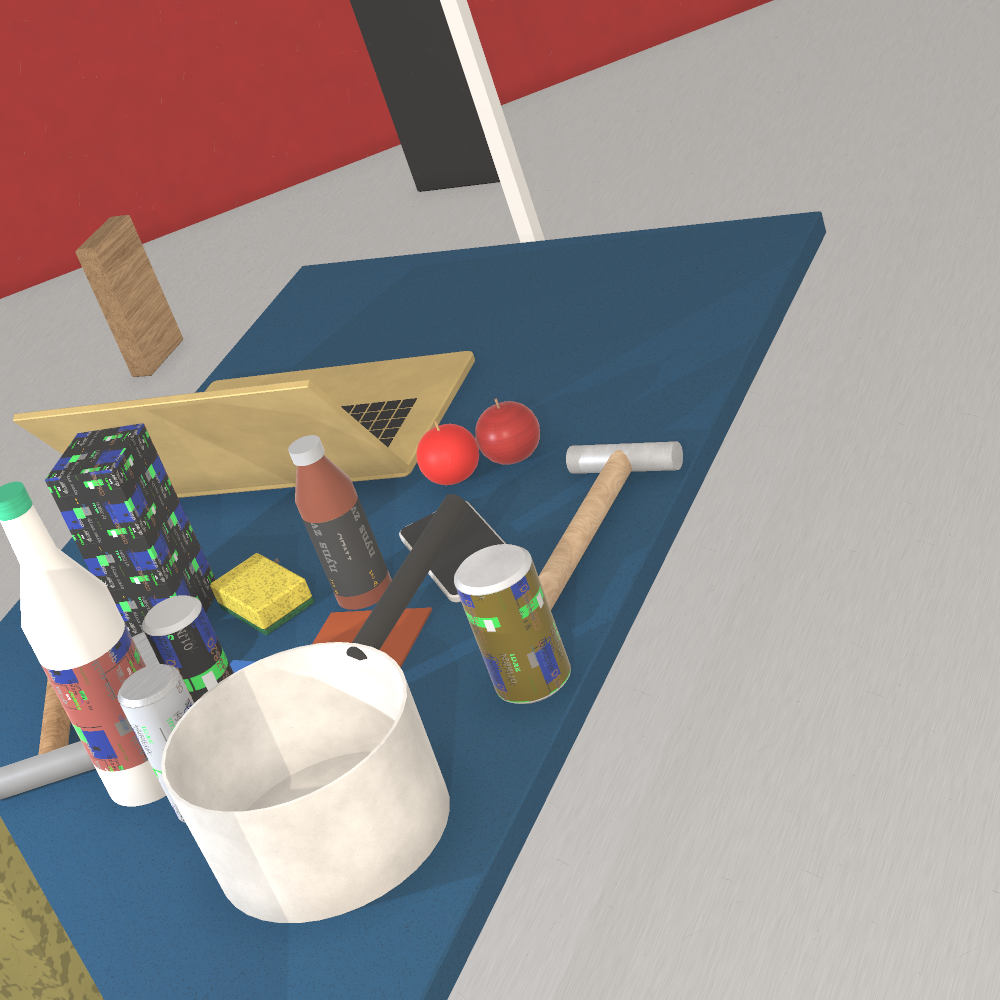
Taking depth into account, the laptop at x=276, y=415 and the spot at x=353, y=474 are 0.15 m apart.
By my estimate, the laptop at x=276, y=415 is 1.99 m from the camera.
Comparing how far the can at x=512, y=623 and the spot at x=614, y=464 are from the camera, the farther is the spot at x=614, y=464.
The depth of the bottle at x=338, y=527 is 1.88 m.
In this image, the depth of the spot at x=484, y=142 is roughly 4.91 m.
Along the camera's viewing axis, the sponge at x=262, y=593 is 1.94 m out.
Out of the spot at x=695, y=967 and the spot at x=173, y=89, the one further from the camera is the spot at x=173, y=89.
Ranking the spot at x=219, y=772 and the spot at x=233, y=626 by depth, the farther comes out as the spot at x=233, y=626.
